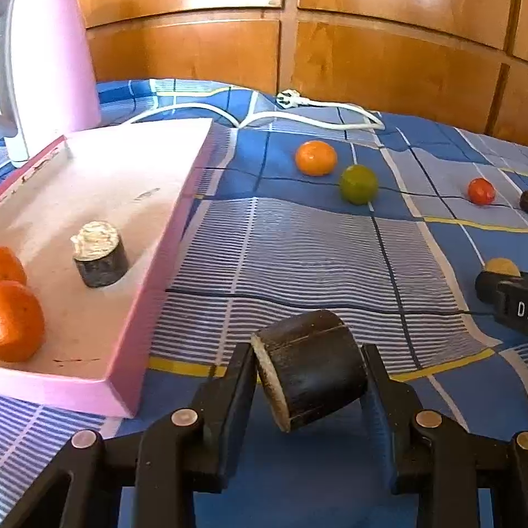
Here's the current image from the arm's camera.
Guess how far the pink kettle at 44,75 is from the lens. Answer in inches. 10.0in
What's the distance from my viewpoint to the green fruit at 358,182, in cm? 26.5cm
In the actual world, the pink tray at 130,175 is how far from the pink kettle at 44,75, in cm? 18.8cm
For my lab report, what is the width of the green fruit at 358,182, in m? 0.032m
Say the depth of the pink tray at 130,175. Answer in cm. 27.6cm
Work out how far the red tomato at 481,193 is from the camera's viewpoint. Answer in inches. 11.9in
